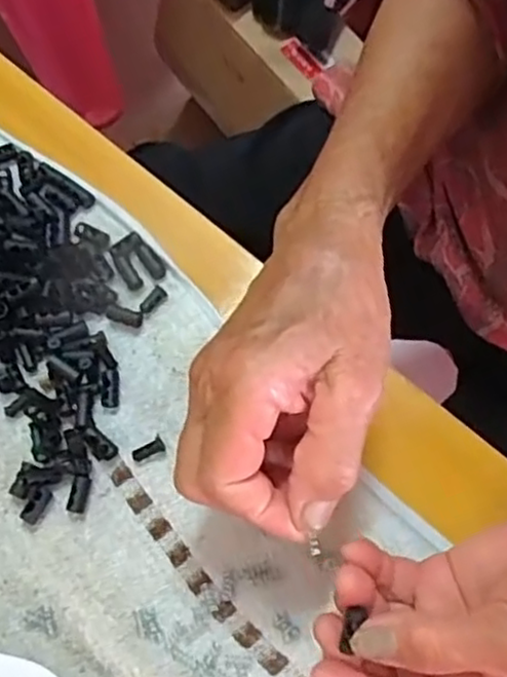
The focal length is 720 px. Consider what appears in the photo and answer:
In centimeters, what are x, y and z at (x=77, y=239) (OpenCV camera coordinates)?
(-9.6, -5.1, 40.3)

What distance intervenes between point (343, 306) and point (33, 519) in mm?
193

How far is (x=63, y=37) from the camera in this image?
943 millimetres

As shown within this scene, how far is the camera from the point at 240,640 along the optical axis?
330 mm

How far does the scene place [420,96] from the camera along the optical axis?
338mm

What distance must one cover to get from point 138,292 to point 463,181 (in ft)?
0.671

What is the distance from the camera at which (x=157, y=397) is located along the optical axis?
367 millimetres

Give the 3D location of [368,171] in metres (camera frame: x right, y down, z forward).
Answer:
(0.048, -0.068, 0.306)

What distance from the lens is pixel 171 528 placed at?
0.351m

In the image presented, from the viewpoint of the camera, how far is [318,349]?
265 millimetres

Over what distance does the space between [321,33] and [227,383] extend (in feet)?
2.074

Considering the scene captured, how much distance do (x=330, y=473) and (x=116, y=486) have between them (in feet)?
0.446

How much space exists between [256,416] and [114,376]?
136mm

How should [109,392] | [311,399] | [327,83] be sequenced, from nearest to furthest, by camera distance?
[311,399]
[109,392]
[327,83]

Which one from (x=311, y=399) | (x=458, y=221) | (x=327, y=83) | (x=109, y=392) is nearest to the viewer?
(x=311, y=399)

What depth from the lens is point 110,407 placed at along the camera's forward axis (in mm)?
373

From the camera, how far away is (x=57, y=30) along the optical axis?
935mm

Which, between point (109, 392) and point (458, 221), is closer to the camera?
point (109, 392)

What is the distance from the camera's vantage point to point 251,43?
2.571ft

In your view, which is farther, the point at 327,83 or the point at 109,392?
the point at 327,83

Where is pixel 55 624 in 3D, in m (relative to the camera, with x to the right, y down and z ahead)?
(-0.095, 0.138, 0.333)

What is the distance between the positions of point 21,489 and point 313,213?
197 millimetres
